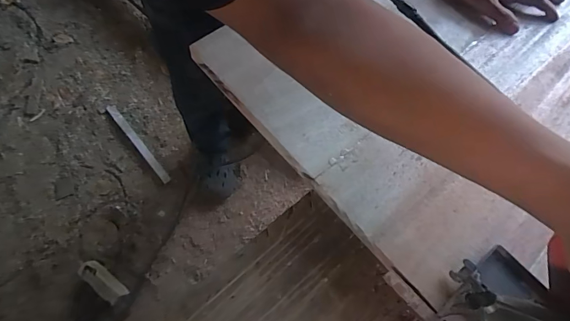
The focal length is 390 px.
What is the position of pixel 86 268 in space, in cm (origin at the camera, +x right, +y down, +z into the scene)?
(-57.1, 30.9, 117.1)

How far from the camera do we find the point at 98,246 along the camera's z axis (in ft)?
3.946

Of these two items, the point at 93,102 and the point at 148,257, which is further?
the point at 93,102

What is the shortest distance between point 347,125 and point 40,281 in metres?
1.093

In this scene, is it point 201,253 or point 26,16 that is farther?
point 26,16

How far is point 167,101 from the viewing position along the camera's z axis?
4.547 feet

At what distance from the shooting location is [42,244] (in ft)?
3.998

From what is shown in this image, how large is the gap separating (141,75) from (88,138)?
0.912 ft

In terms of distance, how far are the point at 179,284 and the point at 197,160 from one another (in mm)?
379

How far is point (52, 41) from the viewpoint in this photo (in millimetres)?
1450

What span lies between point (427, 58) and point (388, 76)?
0.103 feet

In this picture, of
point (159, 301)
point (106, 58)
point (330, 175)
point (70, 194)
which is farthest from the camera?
point (106, 58)

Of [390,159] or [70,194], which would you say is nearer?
[390,159]

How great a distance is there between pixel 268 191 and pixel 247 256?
800 mm

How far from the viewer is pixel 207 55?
0.495 m

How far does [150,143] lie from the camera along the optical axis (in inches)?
52.18

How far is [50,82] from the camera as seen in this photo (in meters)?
1.393

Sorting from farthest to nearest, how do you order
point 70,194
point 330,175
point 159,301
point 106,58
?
point 106,58 > point 70,194 > point 159,301 > point 330,175

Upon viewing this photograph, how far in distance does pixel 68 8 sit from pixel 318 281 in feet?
5.001

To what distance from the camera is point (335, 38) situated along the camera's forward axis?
26.2 centimetres

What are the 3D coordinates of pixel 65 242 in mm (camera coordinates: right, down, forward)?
(-659, 244, 1219)

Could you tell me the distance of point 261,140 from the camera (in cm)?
132.8

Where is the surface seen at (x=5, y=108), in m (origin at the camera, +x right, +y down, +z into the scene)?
(-0.929, -0.174, 1.338)
